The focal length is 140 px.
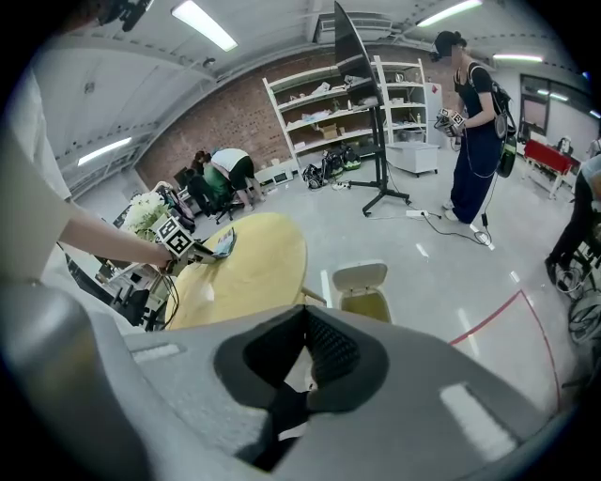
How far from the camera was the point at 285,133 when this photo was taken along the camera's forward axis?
2.22m

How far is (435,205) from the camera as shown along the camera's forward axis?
3.980ft

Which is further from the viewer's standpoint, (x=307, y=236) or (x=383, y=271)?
(x=307, y=236)

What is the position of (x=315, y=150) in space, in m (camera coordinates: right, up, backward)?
(0.250, 1.885, -2.858)

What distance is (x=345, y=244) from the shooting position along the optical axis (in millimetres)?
1271

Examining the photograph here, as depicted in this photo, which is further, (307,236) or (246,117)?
(246,117)

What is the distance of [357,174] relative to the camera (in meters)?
2.26

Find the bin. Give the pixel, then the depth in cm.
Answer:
[362,291], 55.1 cm

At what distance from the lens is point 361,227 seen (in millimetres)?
1352

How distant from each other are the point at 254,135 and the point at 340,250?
10.068 feet

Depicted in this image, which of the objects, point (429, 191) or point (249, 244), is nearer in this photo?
point (249, 244)

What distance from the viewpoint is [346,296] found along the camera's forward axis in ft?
1.85

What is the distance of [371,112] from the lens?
1.09 m

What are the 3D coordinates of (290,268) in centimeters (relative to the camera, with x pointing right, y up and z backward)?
(-3.5, -7.9, -34.5)

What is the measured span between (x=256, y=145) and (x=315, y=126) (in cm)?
141.1

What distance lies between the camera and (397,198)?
1.48m

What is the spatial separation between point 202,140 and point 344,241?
3.78 meters

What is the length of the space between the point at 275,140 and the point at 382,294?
133.24 inches
